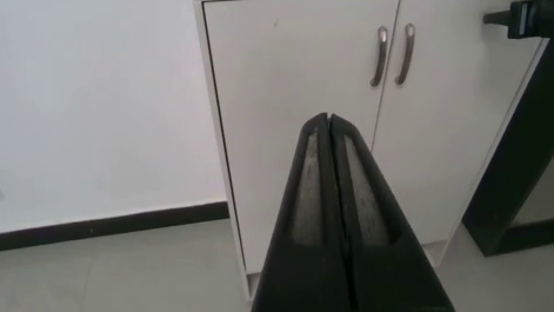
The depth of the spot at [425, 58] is 24.0 inches.
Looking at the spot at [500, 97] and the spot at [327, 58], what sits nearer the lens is the spot at [327, 58].
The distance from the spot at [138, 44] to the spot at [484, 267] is 45.4 inches.
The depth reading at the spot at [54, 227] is 47.1 inches.
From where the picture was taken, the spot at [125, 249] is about 48.0 inches away.
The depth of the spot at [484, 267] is 45.4 inches.
